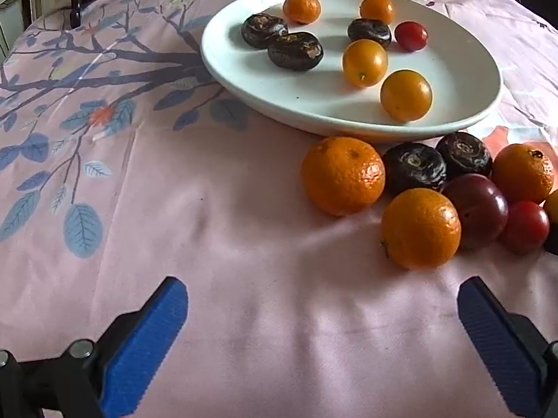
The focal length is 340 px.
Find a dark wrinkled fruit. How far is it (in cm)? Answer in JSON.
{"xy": [298, 50], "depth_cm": 24.8}
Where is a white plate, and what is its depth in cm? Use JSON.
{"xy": [319, 102], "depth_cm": 23.9}
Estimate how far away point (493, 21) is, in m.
0.406
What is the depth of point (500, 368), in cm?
7.4
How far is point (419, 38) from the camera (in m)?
0.288
